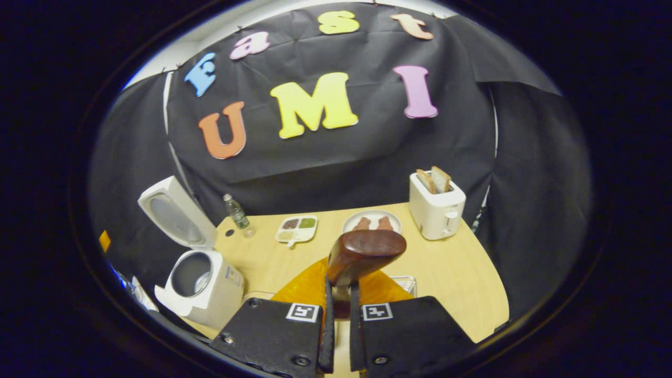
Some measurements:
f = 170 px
Find the distance between the spot at pixel [387, 187] and the spot at pixel [195, 212]. Answer in cm. Digits only. 78.8
quick q: the wood table at [462, 273] under 64 cm from the cam? Yes
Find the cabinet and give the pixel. Cabinet not visible
